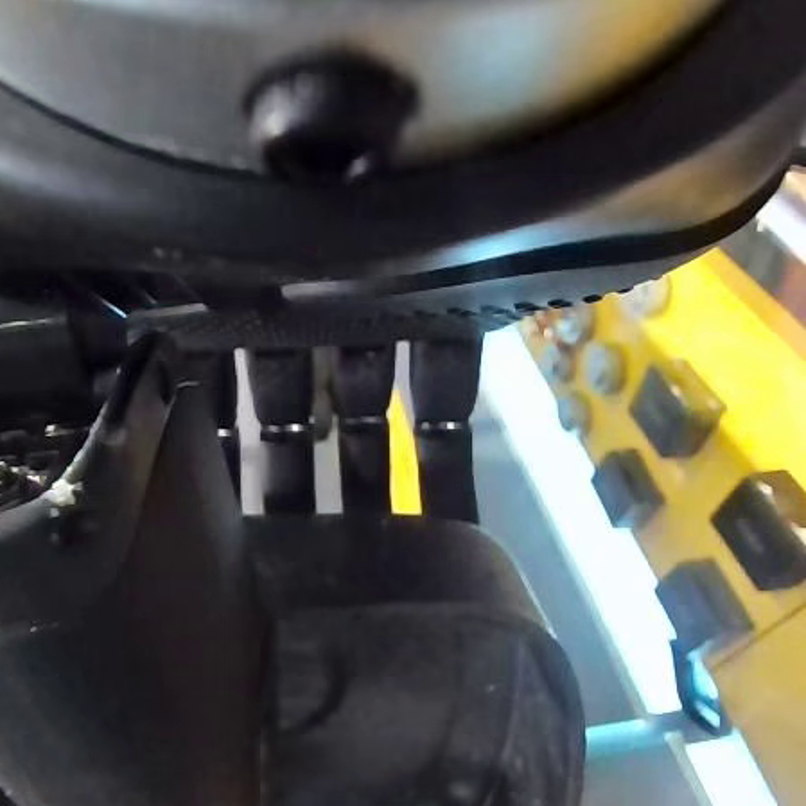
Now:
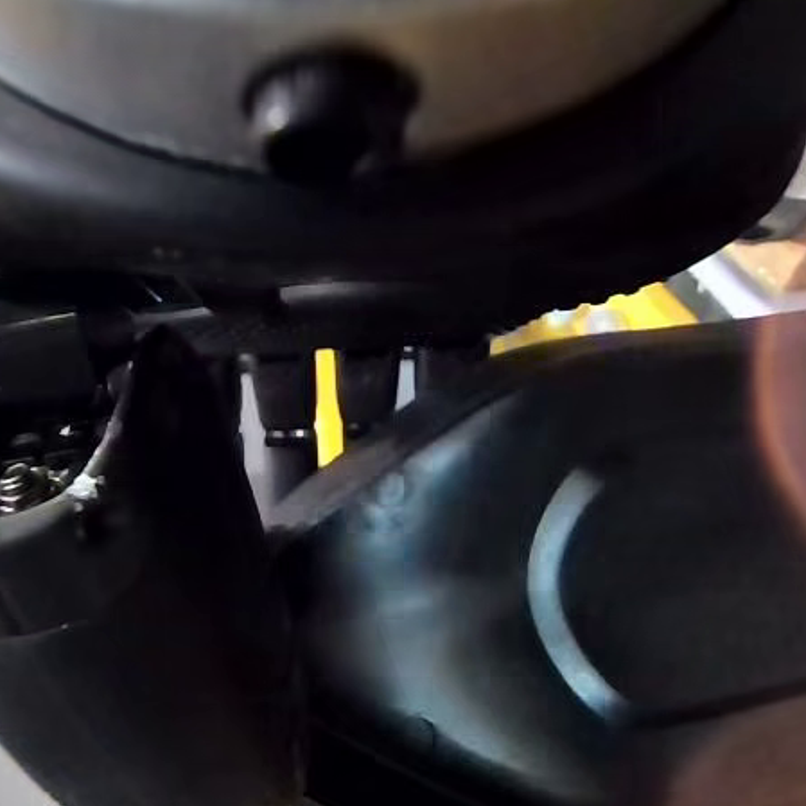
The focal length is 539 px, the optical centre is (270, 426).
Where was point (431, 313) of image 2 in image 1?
on the gripper
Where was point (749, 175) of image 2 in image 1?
on the gripper
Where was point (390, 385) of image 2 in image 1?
on the gripper
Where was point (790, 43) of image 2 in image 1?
on the gripper
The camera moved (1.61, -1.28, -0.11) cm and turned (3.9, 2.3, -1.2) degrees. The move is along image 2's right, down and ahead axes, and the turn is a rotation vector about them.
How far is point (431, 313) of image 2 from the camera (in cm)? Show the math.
Same point in image 1: it moves with the camera, so can't triangulate
Depth ≈ 7.5 cm
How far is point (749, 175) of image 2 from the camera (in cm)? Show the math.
Same point in image 1: it moves with the camera, so can't triangulate
Depth ≈ 6.1 cm
